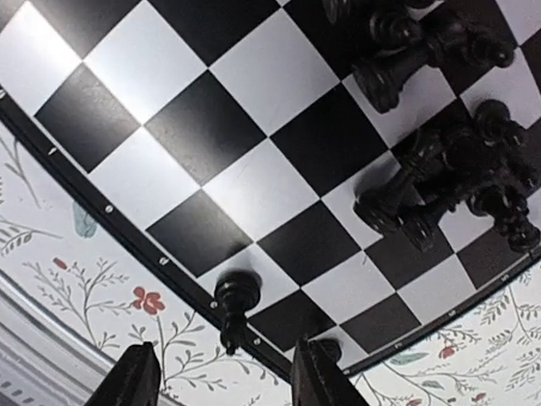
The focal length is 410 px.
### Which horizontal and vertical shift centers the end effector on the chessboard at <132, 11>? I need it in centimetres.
2.9 cm left / 7.5 cm up.

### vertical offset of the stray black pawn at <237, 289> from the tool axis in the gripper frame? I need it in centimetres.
3.1 cm down.

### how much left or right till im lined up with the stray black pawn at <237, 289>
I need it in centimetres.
0.7 cm right.

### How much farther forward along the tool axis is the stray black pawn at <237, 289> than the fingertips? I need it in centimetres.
5.9 cm.

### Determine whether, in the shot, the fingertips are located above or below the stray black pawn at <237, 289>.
Below.

